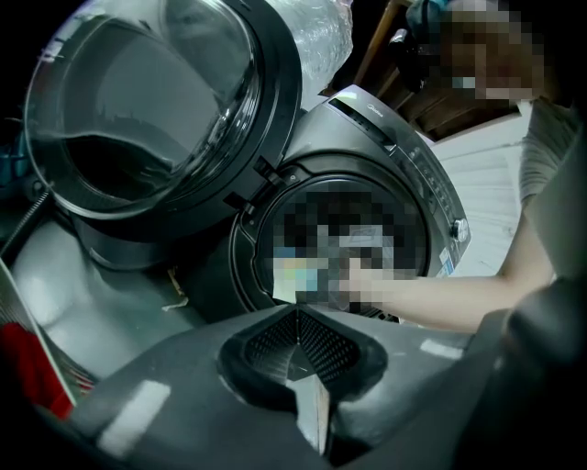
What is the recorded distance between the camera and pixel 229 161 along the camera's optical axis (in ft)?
0.604

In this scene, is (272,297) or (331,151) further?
(272,297)

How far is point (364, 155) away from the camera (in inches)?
9.79

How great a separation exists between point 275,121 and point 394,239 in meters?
0.337

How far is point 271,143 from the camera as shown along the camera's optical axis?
0.661ft

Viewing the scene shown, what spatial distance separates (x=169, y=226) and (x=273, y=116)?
260mm

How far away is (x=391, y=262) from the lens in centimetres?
28.6

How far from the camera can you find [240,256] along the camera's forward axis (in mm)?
327

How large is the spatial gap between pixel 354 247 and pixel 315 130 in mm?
268

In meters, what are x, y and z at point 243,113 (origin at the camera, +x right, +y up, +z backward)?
(-0.070, 0.170, -0.143)

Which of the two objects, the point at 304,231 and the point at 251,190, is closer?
the point at 251,190

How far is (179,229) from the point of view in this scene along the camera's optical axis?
0.709ft

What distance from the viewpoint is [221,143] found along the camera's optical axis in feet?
0.508

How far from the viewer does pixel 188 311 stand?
1.217ft

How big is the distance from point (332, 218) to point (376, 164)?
0.153m

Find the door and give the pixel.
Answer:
(147, 101)

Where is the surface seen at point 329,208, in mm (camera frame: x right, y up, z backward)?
(74, 63, -288)

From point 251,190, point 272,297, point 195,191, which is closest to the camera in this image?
point 195,191
